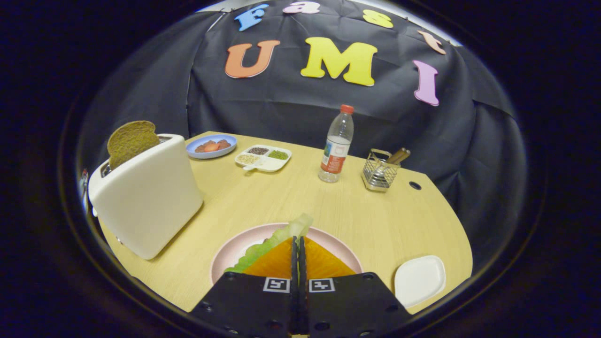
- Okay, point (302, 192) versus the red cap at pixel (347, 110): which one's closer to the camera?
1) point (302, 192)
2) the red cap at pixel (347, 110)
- 2
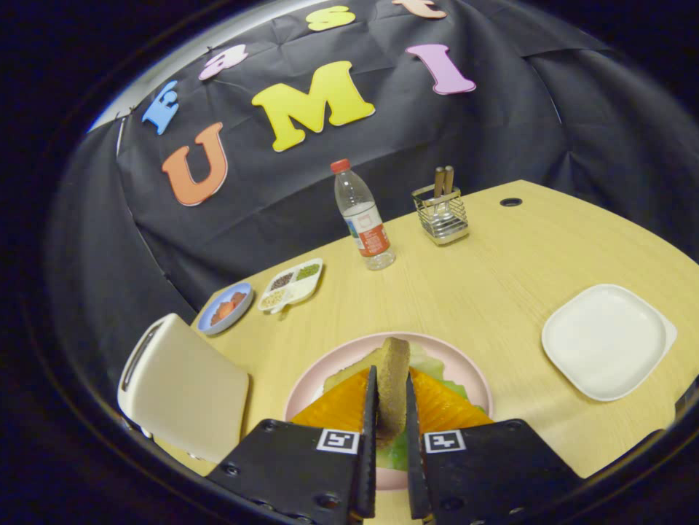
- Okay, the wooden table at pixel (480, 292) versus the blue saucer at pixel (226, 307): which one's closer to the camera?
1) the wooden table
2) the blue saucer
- 1
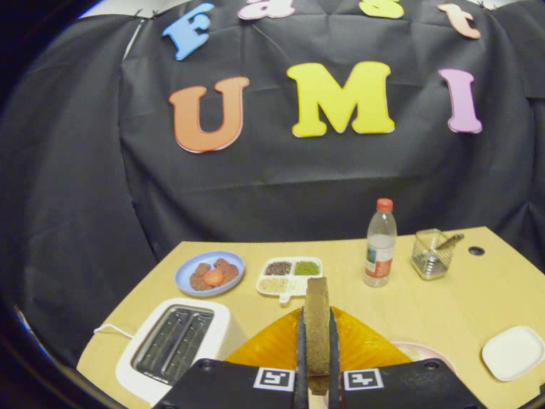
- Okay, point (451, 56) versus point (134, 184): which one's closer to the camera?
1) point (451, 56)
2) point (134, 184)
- 1
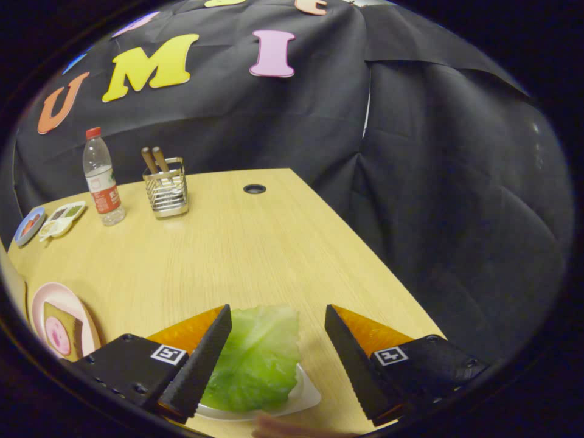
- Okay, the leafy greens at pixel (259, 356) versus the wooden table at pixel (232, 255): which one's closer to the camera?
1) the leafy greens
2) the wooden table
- 1
